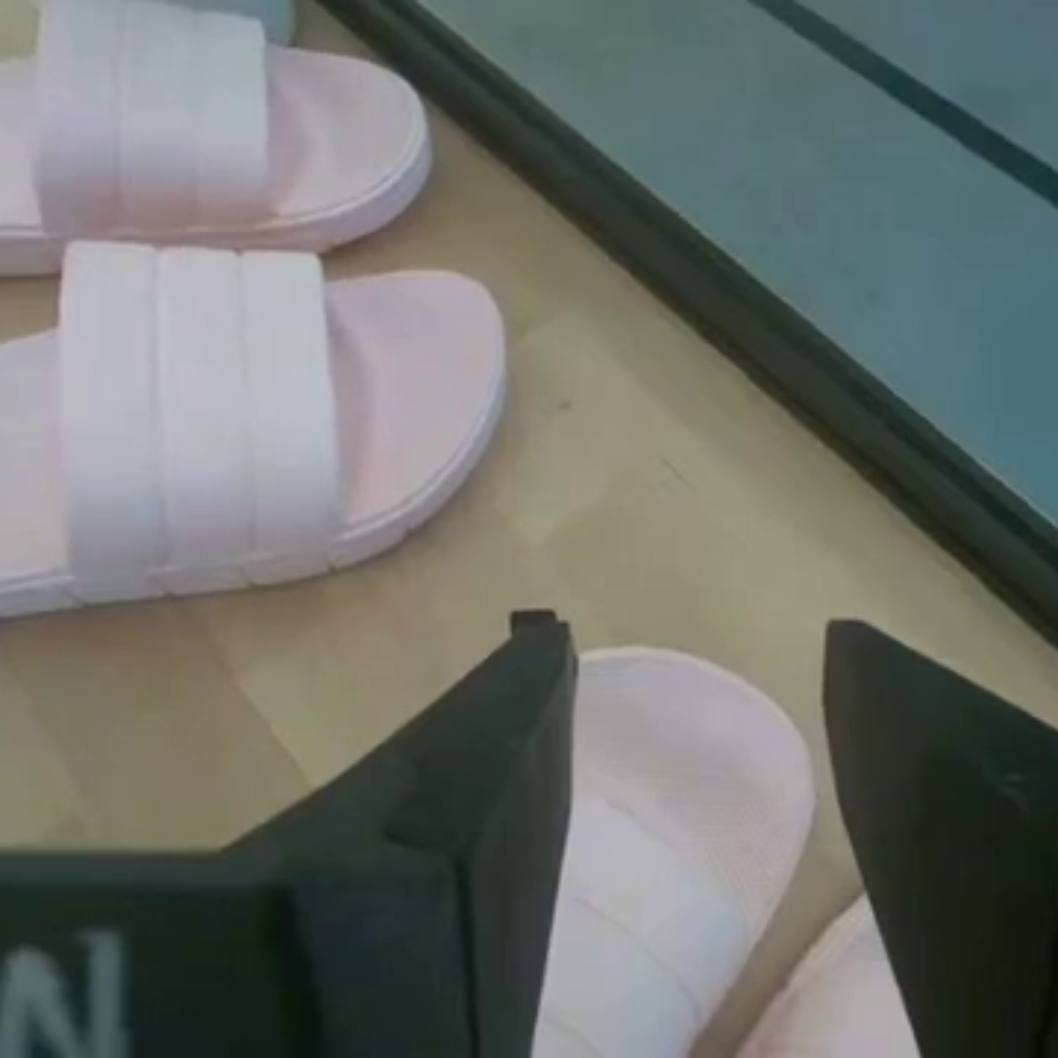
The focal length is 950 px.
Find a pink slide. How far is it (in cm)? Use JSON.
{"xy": [210, 442], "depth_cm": 25.4}
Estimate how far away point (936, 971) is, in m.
0.08
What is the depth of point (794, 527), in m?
0.31
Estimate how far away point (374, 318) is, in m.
0.30
